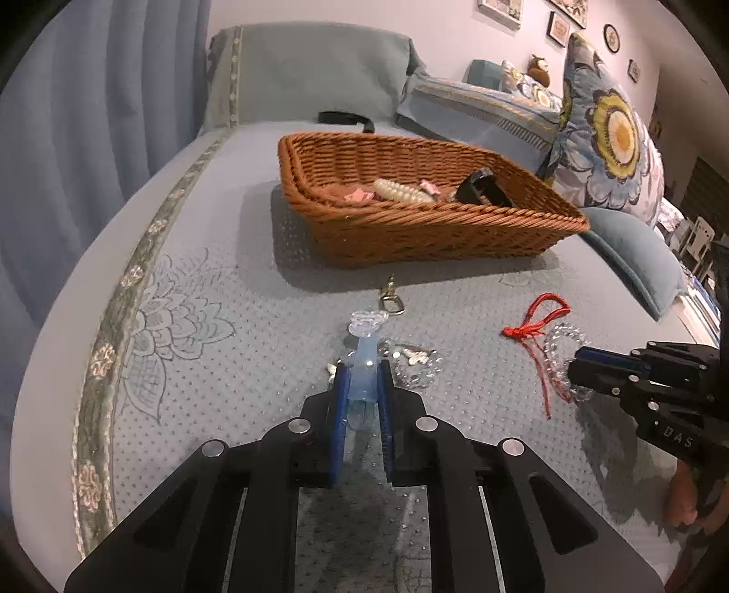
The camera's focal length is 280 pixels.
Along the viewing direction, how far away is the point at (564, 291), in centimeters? Close to 21.8 cm.
